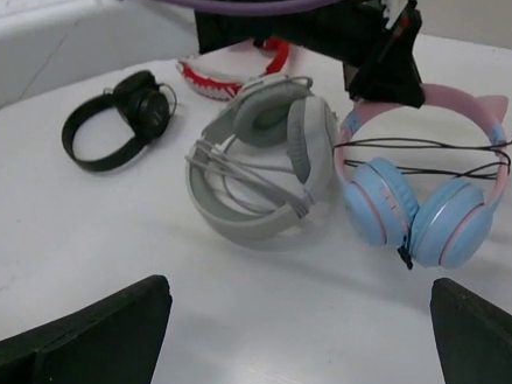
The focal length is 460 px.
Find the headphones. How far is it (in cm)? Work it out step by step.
Location: (275, 110)
Edge pixels: (209, 223), (322, 99)
Size in pixels = sqrt((322 - 209)^2 + (223 - 99)^2) = 168 px
Real size: about 20.7 cm
Distance = focal length * real size / size in pixels = 460 * 20.7 / 168 = 56.7 cm
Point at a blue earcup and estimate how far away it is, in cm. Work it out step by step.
Location: (381, 203)
Edge pixels: (358, 169), (404, 241)
Size in pixels = sqrt((404 - 358)^2 + (241 - 169)^2) = 85 px
Real size: about 8.0 cm
Distance = focal length * real size / size in pixels = 460 * 8.0 / 85 = 43.3 cm
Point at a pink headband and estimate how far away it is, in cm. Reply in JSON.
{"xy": [485, 110], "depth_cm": 47.2}
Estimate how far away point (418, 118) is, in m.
0.661
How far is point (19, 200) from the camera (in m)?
0.653
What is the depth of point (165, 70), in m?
0.769
